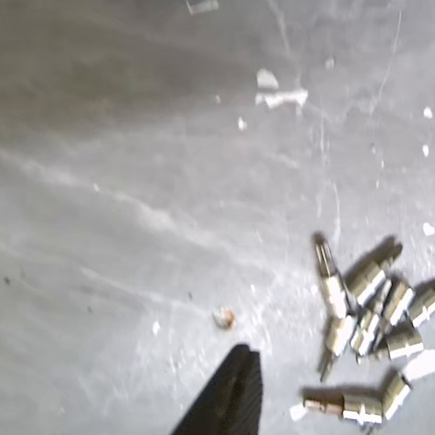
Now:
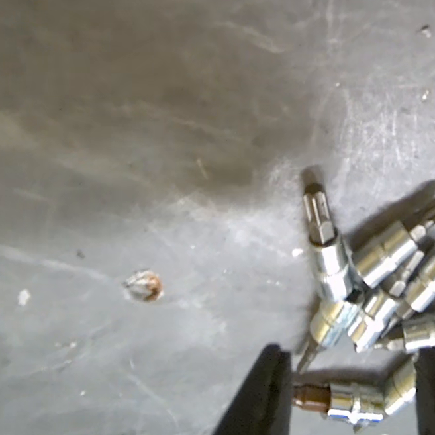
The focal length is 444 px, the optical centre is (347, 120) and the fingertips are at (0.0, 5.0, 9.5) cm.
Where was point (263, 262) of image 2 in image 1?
[293, 297]
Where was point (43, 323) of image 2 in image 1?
[164, 347]
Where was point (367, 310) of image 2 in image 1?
[361, 325]
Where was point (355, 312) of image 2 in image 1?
[353, 326]
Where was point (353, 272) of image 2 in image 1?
[349, 296]
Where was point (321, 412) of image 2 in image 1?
[338, 415]
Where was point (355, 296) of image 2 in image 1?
[352, 314]
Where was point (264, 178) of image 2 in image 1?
[292, 239]
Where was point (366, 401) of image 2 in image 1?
[369, 406]
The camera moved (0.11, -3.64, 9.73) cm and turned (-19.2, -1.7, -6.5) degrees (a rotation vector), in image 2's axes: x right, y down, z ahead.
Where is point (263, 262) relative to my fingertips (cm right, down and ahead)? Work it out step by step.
In image 1: (293, 297)
Lens distortion: small
Corrected for the turn = (293, 297) rotated by (19.2, 1.7, 6.5) degrees = (299, 134)
Shift in y = 134 - 262 = -128 px
Pixels from centre = 134 - 120 = 14 px
Depth = (focal length * move down - pixels from centre * move ahead) / shift = (444 * (-3.64) - 14 * 9.73) / (-128) = (-1616.16 - 136.22) / (-128) = -1752.38 / (-128) = 13.7 cm
Right of the camera ≈ -2.6 cm
Down from the camera ≈ 4.1 cm
From the fingertips = (right, down, depth) - fingertips = (-2.6, 4.1, 13.7) - (0.0, 5.0, 9.5) = (-2.6, -0.9, 4.2) cm
Between the fingers? no
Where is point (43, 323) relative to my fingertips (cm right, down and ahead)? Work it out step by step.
In image 1: (164, 347)
Lens distortion: small
Corrected for the turn = (164, 347) rotated by (19.2, 1.7, 6.5) degrees = (182, 162)
Shift in y = 162 - 323 = -161 px
Pixels from centre = 162 - 120 = 42 px
Depth = (focal length * move down - pixels from centre * move ahead) / shift = (444 * (-3.64) - 42 * 9.73) / (-161) = (-1616.16 - 408.66) / (-161) = -2024.82 / (-161) = 12.6 cm
Right of the camera ≈ -8.7 cm
Down from the camera ≈ 5.4 cm
From the fingertips = (right, down, depth) - fingertips = (-8.7, 5.4, 12.6) - (0.0, 5.0, 9.5) = (-8.7, 0.4, 3.1) cm
Between the fingers? no
